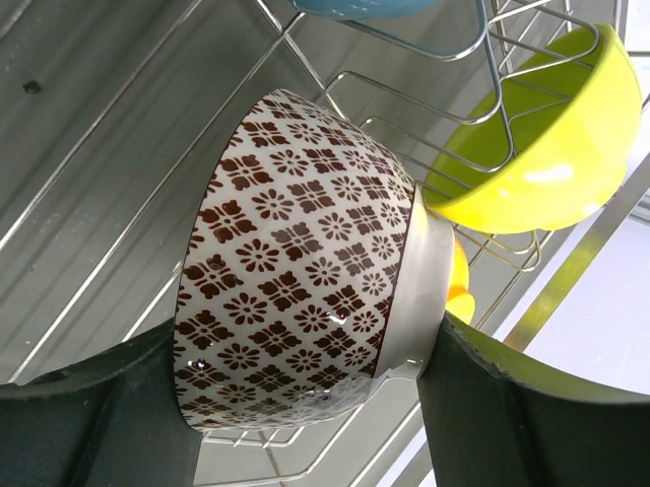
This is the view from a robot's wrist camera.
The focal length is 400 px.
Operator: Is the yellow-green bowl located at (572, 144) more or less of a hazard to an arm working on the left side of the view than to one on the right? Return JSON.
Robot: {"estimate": "less"}
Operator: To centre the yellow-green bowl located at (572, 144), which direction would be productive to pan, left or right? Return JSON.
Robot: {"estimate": "right"}
